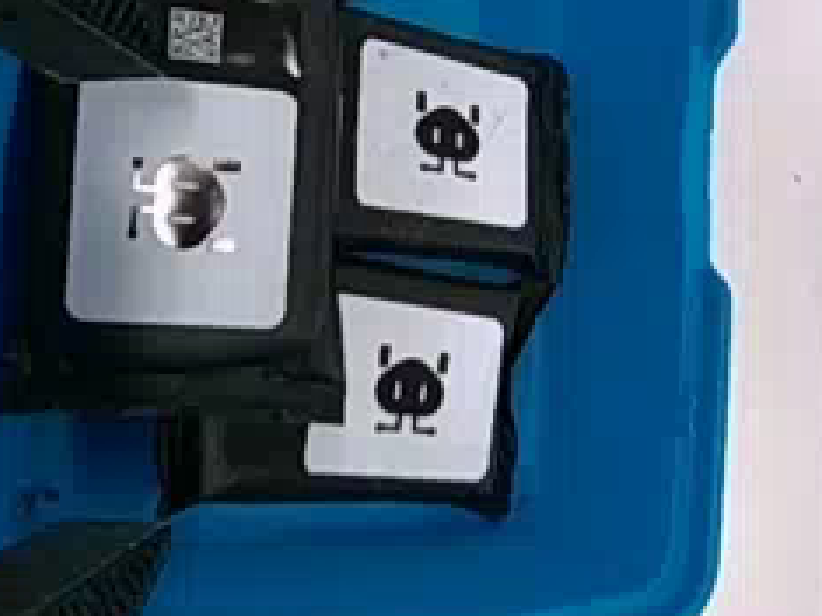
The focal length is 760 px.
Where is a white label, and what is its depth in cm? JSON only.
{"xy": [445, 110], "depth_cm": 26.1}
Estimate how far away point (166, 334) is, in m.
0.204
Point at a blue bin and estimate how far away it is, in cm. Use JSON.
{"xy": [320, 600], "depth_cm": 21.4}
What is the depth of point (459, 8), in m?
0.298
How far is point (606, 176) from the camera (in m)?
0.290
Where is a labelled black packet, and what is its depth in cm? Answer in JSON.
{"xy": [424, 446], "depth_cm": 25.6}
